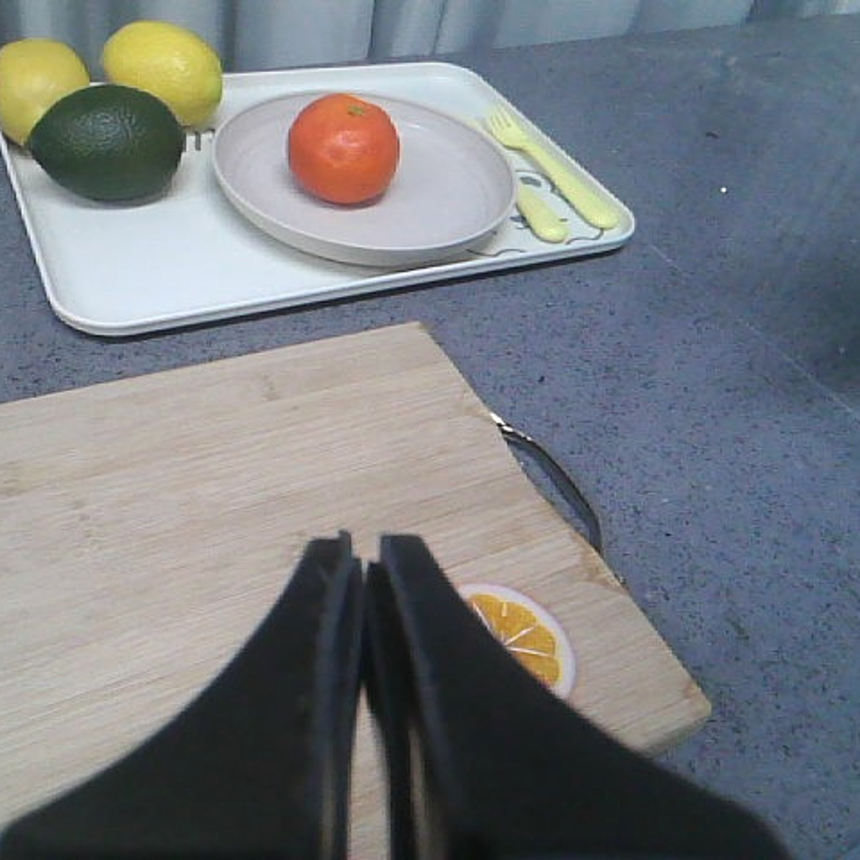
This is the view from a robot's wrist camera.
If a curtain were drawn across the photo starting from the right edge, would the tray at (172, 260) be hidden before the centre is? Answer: no
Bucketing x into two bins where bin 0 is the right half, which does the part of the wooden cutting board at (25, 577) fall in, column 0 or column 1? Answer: column 1
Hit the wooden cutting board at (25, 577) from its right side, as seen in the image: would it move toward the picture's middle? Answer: no
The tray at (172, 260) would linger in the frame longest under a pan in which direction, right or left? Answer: left
